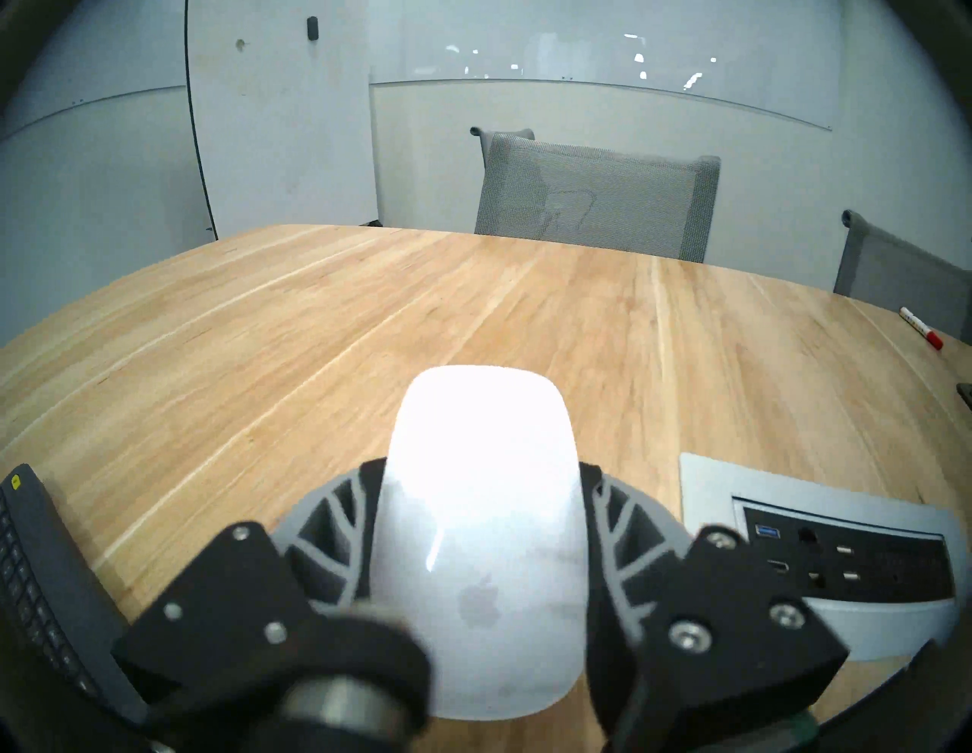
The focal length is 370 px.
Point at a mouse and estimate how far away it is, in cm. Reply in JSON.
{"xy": [482, 500], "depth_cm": 9.7}
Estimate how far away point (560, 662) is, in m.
0.082
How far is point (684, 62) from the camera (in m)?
1.602
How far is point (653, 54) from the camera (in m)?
1.639
